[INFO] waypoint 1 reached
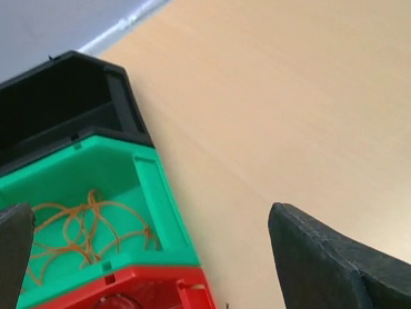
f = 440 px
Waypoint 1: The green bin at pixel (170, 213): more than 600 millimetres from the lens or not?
no
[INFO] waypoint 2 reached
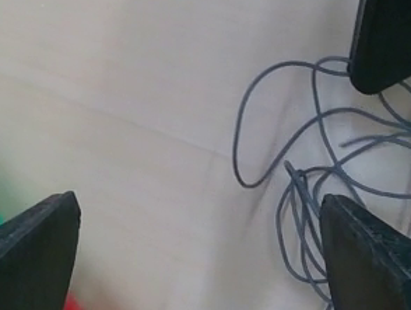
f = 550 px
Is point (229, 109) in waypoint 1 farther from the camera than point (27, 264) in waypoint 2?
yes
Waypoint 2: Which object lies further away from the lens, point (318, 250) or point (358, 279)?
point (318, 250)
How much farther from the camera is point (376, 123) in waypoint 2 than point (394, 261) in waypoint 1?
156 millimetres
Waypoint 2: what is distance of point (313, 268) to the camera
248 millimetres
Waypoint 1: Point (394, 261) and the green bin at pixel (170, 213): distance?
261 millimetres
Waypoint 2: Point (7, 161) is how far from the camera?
301 millimetres
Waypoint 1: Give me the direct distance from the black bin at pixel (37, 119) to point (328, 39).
320 millimetres
